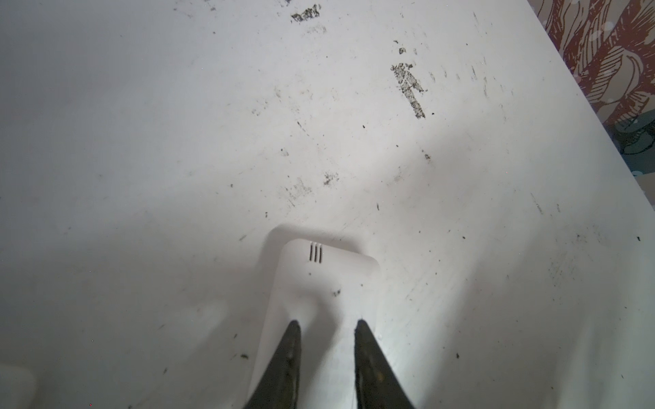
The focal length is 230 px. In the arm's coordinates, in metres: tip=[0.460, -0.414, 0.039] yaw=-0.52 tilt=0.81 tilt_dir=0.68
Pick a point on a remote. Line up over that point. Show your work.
Remote: at (329, 272)
Going straight down, the gripper lands at: (317, 327)
Error right in the image ≈ 0.005 m
Error up in the image ≈ 0.021 m
Image right, in the arm's axes = (cos(yaw), sin(yaw)) = (cos(-0.52), sin(-0.52)) = (0.868, -0.497)
Image up, in the arm's axes = (-sin(yaw), cos(yaw)) = (0.497, 0.868)
Move = error right × image right + error up × image up = 0.005 × (0.868, -0.497) + 0.021 × (0.497, 0.868) = (0.015, 0.016) m
Goal = tip + move = (0.460, -0.414) + (0.015, 0.016) = (0.475, -0.398) m
Distance to move = √(0.015² + 0.016²) = 0.022 m
Lined up already (within 0.02 m)? 0.022 ≥ 0.02, so no
